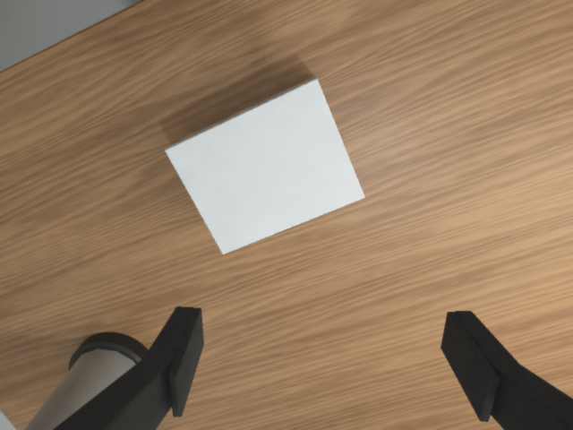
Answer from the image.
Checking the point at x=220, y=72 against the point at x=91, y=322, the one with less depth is the point at x=220, y=72.
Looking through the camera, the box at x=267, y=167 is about 11.5 in away.
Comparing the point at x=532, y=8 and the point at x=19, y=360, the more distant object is the point at x=19, y=360.
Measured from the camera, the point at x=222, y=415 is 18.1 in away.
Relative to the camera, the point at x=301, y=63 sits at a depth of 12.6 in.
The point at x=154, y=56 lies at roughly 12.8 in from the camera.
